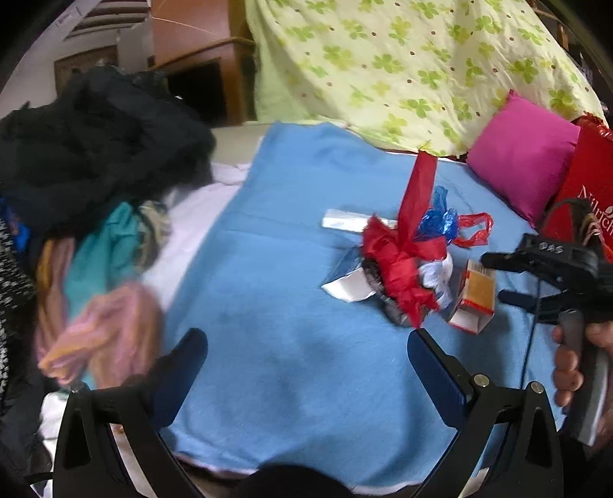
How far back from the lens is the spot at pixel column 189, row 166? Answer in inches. approx. 19.0 inches
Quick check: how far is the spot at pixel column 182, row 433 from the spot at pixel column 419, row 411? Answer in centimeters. approx. 26.1 centimeters
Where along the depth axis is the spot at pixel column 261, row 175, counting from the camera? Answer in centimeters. approx. 53.5 centimeters
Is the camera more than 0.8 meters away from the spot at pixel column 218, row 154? nope
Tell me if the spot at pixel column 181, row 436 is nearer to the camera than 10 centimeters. nope
